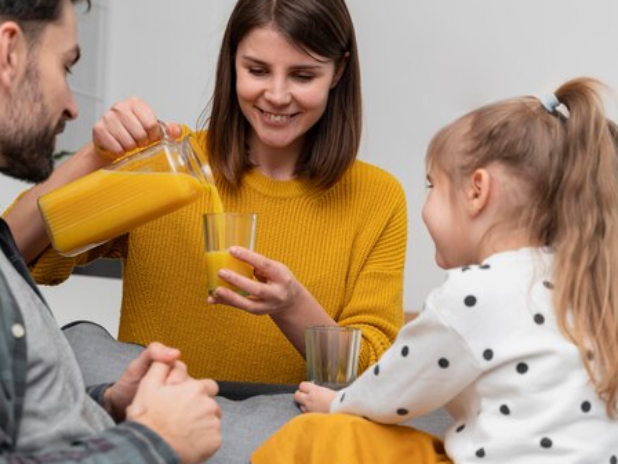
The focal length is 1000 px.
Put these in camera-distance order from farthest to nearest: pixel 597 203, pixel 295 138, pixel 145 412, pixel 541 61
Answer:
pixel 541 61 → pixel 295 138 → pixel 597 203 → pixel 145 412

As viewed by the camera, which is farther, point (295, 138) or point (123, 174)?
point (295, 138)

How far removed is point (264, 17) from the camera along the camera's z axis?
1.88m

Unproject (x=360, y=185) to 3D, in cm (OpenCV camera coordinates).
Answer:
(11, -10, 210)

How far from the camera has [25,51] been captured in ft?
3.69

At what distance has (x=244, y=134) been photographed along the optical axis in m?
2.06

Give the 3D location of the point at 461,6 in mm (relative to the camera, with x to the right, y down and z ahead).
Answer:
(660, -977, 4341)

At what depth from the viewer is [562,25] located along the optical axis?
405 centimetres

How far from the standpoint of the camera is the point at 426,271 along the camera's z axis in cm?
433

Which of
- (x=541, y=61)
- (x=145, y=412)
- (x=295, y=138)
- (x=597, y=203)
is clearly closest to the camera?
(x=145, y=412)

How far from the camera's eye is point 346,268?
2038 millimetres

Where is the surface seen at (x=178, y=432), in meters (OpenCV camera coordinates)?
(-0.14, 0.21, 1.05)

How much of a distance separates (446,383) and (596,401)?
0.59 feet

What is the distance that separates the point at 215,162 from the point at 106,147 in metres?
0.46

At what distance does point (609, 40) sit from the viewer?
393 cm

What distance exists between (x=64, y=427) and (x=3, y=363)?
0.12 meters

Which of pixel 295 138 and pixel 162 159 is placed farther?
pixel 295 138

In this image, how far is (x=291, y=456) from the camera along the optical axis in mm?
1317

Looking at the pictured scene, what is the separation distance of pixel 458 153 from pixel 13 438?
2.39 feet

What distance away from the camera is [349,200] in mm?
2079

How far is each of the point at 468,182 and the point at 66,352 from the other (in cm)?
59

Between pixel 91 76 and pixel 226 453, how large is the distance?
3.39 metres

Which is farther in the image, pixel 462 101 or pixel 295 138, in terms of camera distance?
pixel 462 101
